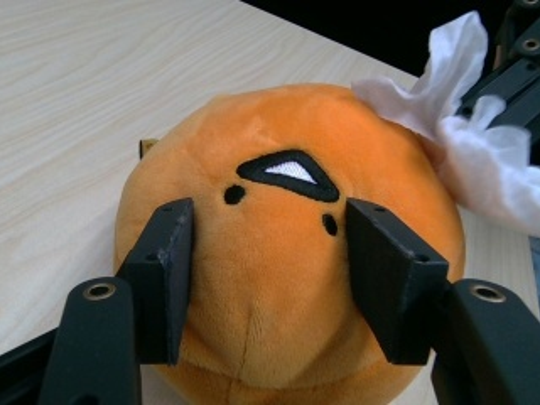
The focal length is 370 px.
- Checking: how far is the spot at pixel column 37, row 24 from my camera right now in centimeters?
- 30.0 centimetres.
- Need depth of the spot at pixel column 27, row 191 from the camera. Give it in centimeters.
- 18.0 centimetres.
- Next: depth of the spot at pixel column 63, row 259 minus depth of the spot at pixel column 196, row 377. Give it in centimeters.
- 7.4 centimetres.
